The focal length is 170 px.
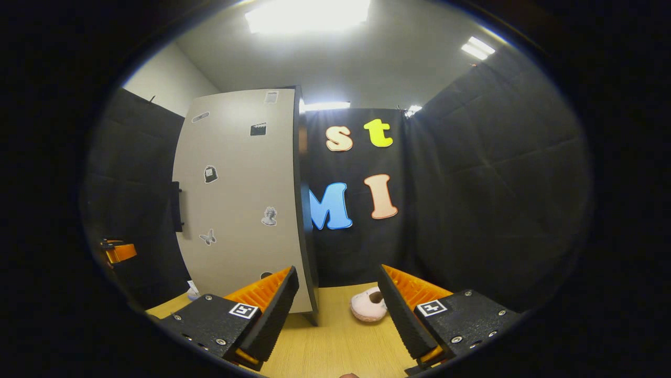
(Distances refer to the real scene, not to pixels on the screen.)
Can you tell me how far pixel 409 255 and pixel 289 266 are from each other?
25.5cm

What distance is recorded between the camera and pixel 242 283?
103 mm

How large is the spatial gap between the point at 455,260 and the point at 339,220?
0.219 metres

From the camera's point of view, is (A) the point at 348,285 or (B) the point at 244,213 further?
(A) the point at 348,285

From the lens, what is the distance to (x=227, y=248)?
102 mm

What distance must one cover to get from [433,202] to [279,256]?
262 mm

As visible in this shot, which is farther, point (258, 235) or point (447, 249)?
point (447, 249)

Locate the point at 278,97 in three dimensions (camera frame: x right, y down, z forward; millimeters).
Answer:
(-53, -99, 123)

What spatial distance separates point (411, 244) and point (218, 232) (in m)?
0.310

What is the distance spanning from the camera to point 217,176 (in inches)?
3.99

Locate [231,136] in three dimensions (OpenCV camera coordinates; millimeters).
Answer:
(-83, -50, 106)

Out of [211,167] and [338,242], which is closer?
[211,167]

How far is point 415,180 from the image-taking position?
0.306m

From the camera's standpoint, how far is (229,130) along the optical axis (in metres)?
0.105

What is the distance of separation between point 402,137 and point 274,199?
33.7cm

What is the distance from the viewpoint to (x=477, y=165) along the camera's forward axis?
0.585 feet

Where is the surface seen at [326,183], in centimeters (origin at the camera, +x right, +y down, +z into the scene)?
(-1.9, -2.1, 31.3)

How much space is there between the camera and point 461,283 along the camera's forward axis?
17.5cm

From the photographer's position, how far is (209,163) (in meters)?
0.099

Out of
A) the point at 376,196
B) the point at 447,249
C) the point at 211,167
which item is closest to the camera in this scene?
the point at 211,167

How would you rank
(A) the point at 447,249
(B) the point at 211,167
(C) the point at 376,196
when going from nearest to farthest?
(B) the point at 211,167, (A) the point at 447,249, (C) the point at 376,196

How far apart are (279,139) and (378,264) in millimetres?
288

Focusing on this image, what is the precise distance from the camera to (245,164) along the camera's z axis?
0.110m
